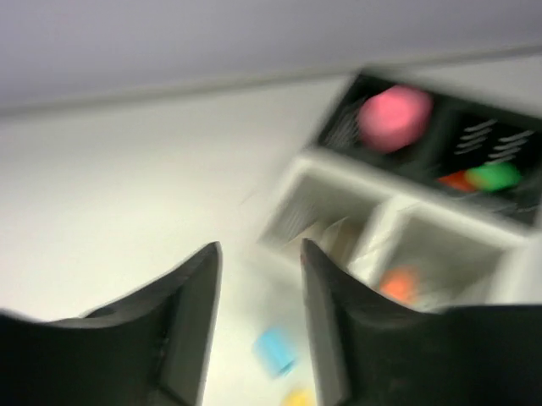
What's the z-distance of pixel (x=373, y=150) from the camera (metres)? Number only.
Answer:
0.292
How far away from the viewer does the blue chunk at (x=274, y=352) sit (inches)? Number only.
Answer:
13.2
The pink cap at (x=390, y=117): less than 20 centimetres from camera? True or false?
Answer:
False.
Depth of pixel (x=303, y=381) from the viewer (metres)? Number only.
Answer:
0.333
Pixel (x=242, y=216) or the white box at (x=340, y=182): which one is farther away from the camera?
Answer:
pixel (x=242, y=216)
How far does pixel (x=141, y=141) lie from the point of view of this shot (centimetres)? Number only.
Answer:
52.7
